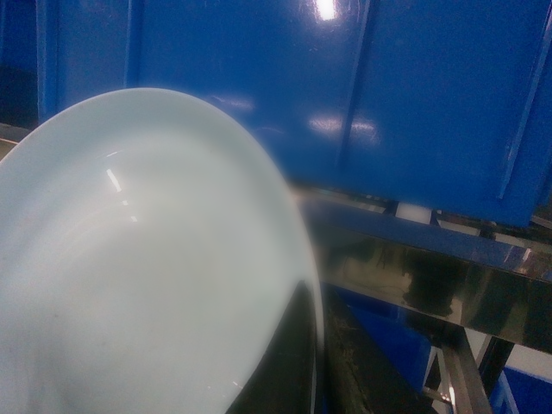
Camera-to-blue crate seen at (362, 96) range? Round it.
0.23 m

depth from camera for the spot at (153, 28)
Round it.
0.28 m

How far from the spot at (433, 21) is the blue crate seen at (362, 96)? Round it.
0.06 m

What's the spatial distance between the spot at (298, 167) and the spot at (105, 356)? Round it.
0.17 m

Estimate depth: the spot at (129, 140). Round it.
0.14 m

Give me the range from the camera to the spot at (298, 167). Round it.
0.25 m

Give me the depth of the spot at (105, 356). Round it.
0.13 m

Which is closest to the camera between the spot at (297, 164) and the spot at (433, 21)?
the spot at (433, 21)

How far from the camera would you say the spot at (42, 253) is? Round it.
0.15 m

